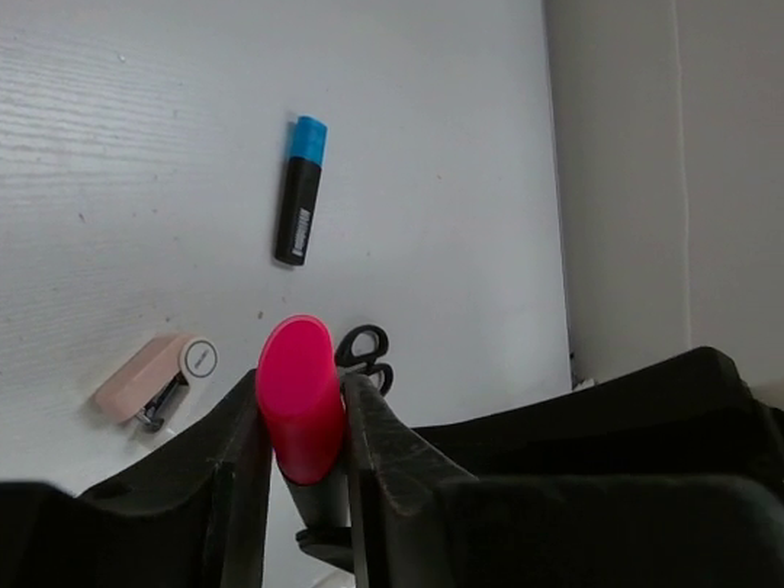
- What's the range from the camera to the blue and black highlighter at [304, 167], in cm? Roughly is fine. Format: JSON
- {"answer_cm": 40}
